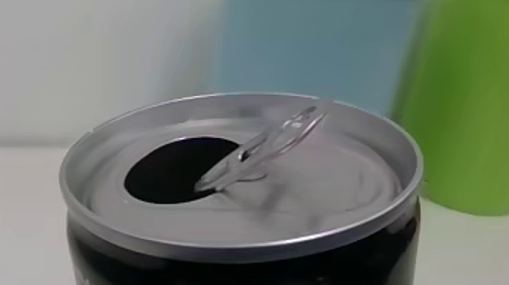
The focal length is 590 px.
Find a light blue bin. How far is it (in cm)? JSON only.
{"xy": [277, 17], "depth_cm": 41.1}
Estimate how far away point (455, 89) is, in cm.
57.8
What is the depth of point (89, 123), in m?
0.594
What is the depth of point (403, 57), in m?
0.464
